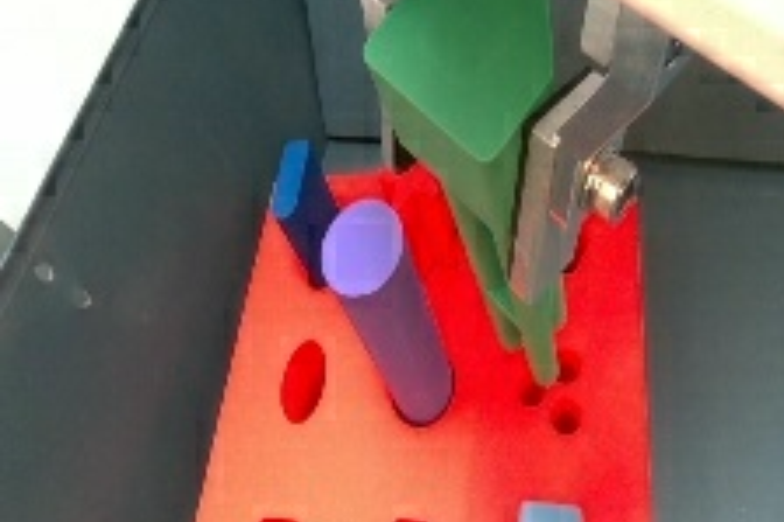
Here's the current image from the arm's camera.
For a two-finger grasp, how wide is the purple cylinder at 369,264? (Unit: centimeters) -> 3 cm
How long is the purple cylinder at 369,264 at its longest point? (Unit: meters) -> 0.10 m
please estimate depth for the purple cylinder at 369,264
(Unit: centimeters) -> 20 cm
